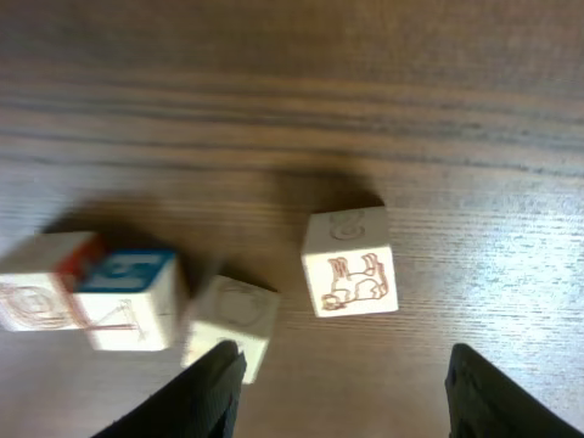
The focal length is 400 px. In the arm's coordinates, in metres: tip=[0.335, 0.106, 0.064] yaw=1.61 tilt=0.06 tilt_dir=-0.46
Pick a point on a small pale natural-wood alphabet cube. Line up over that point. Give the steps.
Small pale natural-wood alphabet cube: pixel (347, 250)
Where the gripper would land: (346, 260)
Offset right in the picture ≈ 0.000 m
Offset up in the picture ≈ 0.004 m
Picture right, in the arm's axes = (cos(yaw), sin(yaw)) = (cos(1.61), sin(1.61)) = (-0.039, 0.999)
Picture up, in the arm's axes = (-sin(yaw), cos(yaw)) = (-0.999, -0.039)
Move = offset right × picture right + offset up × picture up = 0.000 × (-0.039, 0.999) + 0.004 × (-0.999, -0.039) = (-0.004, 0.000) m
New position = tip + move = (0.335, 0.106) + (-0.004, 0.000) = (0.331, 0.106) m
Length of the move = √((-0.004)² + 0.000²) = 0.004 m
Lined up already (within 0.02 m)? 0.004 < 0.02, so yes
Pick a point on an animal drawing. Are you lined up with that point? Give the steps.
Animal drawing: pixel (358, 286)
Where the gripper would land: (346, 260)
Offset right in the picture ≈ 0.004 m
Offset up in the picture ≈ -0.010 m
Picture right, in the arm's axes = (cos(yaw), sin(yaw)) = (cos(1.61), sin(1.61)) = (-0.039, 0.999)
Picture up, in the arm's axes = (-sin(yaw), cos(yaw)) = (-0.999, -0.039)
Move = offset right × picture right + offset up × picture up = 0.004 × (-0.039, 0.999) + (-0.010) × (-0.999, -0.039) = (0.010, 0.004) m
New position = tip + move = (0.335, 0.106) + (0.010, 0.004) = (0.345, 0.110) m
Length of the move = √(0.010² + 0.004²) = 0.011 m
Lined up (within 0.02 m)? 0.011 < 0.02, so yes
